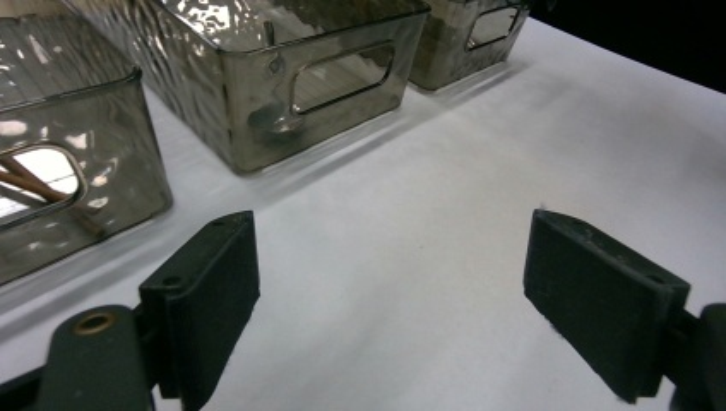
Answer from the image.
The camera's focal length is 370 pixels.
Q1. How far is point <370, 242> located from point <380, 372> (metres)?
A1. 0.069 metres

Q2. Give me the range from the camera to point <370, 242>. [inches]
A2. 8.0 inches

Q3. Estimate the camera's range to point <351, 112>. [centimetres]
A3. 25.3 centimetres

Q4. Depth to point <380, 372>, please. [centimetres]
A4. 15.6 centimetres

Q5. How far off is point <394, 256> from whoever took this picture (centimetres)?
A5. 19.9 centimetres

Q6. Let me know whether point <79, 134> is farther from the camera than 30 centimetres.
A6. Nope

